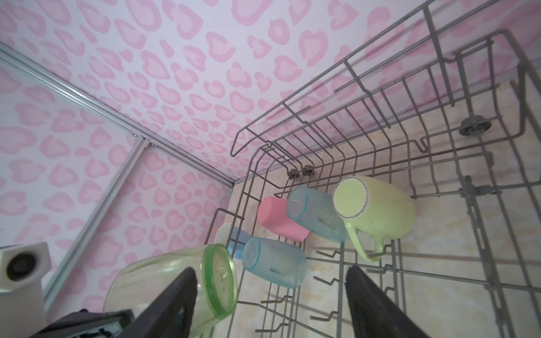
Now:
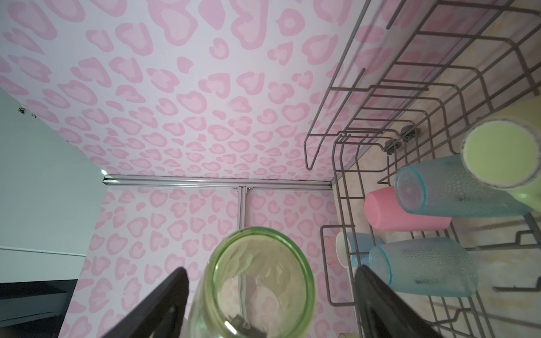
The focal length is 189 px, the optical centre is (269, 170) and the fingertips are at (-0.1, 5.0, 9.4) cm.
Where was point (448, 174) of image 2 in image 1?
[321, 202]
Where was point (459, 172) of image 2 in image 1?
[327, 203]
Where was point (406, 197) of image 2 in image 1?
[292, 206]
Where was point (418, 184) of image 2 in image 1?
[303, 200]
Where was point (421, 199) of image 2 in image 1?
[300, 211]
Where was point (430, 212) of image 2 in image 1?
[301, 222]
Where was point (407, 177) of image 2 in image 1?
[299, 193]
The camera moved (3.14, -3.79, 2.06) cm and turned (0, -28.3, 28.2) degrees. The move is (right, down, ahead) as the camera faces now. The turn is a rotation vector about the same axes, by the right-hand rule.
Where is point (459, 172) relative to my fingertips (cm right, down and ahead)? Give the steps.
In image 1: (327, 203)
Lens distortion: small
Corrected for the turn = (327, 203) rotated by (0, 28.3, -28.2) degrees = (470, 143)
Shift in y = 143 - 172 = -29 px
Pixels from centre = 143 - 170 = -27 px
Depth = (focal length * move down - pixels from centre * move ahead) / shift = (189 * (-3.79) - (-27) * 2.06) / (-29) = (-716.31 - (-55.62)) / (-29) = -660.69 / (-29) = 22.8 cm
Right of the camera ~ 23.1 cm
Down from the camera ~ 0.2 cm
Offset = (right, down, depth) - fingertips = (23.1, 0.2, 22.8) - (-0.1, 5.0, 9.4) = (23.2, -4.8, 13.4) cm
Is that point where the fingertips would close? no
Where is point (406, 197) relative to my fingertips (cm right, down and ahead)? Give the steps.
In image 1: (292, 206)
Lens distortion: small
Corrected for the turn = (292, 206) rotated by (0, 28.3, -28.2) degrees = (418, 169)
Shift in y = 169 - 197 = -28 px
Pixels from centre = 169 - 170 = -1 px
Depth = (focal length * move down - pixels from centre * move ahead) / shift = (189 * (-3.79) - (-1) * 2.06) / (-28) = (-716.31 - (-2.06)) / (-28) = -714.25 / (-28) = 25.5 cm
Right of the camera ~ 18.5 cm
Down from the camera ~ 3.4 cm
Offset = (right, down, depth) - fingertips = (18.5, 3.4, 25.5) - (-0.1, 5.0, 9.4) = (18.6, -1.6, 16.1) cm
Is that point where the fingertips would close? no
